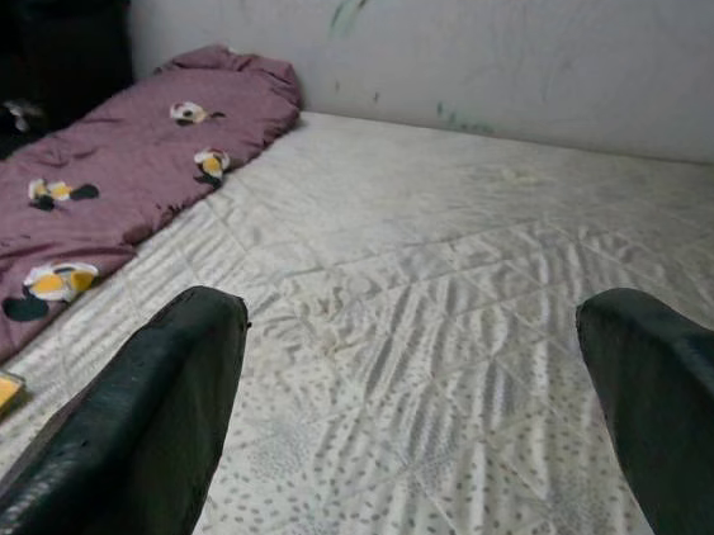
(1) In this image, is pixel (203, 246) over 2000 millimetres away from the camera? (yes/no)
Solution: no
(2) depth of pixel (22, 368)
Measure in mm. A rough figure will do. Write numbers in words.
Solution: six hundred thirty-four millimetres
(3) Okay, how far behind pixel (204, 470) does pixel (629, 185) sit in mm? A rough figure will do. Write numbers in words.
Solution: one thousand eighty-nine millimetres
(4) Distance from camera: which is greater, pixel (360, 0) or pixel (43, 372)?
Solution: pixel (360, 0)
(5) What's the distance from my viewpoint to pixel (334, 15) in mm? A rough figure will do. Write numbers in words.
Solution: one thousand four hundred one millimetres
